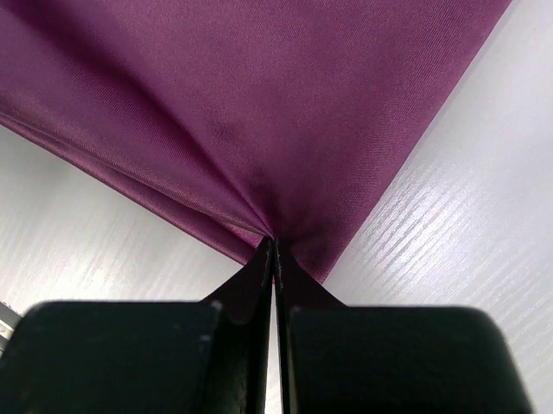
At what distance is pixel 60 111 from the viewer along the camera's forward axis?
0.147 meters

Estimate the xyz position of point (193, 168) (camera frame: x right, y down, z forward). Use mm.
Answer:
(-37, -17, 148)

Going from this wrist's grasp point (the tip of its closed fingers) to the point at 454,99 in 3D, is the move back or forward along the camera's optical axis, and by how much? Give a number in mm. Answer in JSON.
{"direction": "back", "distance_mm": 20}

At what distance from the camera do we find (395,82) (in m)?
0.131

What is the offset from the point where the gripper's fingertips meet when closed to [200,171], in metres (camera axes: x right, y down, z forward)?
(-0.031, -0.034, -0.001)

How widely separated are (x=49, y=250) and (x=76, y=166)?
0.051 metres

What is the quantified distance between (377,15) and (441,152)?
58 millimetres

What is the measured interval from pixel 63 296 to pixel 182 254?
7.6cm

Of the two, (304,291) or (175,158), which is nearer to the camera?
(304,291)

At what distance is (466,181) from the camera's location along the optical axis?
0.135 m

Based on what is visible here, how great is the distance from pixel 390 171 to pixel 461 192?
0.030 m

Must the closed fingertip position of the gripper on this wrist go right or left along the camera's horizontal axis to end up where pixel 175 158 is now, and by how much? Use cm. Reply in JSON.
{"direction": "left", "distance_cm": 4.2}

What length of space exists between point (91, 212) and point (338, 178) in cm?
12.1

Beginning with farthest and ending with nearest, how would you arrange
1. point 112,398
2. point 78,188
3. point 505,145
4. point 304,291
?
1. point 78,188
2. point 505,145
3. point 304,291
4. point 112,398

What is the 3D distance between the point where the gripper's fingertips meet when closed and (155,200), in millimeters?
58

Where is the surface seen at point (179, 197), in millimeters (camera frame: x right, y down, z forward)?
(-44, -4, 152)

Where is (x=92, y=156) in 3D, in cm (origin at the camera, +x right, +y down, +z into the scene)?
(-8.4, -2.3, 15.2)

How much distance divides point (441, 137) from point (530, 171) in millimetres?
37

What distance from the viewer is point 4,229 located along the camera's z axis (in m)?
0.176

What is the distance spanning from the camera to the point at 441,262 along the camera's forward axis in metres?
0.143

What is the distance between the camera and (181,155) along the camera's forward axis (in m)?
0.148

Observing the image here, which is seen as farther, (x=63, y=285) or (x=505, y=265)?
(x=63, y=285)

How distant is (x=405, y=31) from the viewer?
127mm

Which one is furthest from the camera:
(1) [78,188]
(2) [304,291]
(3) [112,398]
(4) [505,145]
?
(1) [78,188]

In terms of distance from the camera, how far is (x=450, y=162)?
13.4 cm

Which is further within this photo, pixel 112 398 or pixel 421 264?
pixel 421 264

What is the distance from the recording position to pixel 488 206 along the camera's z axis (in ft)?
0.444
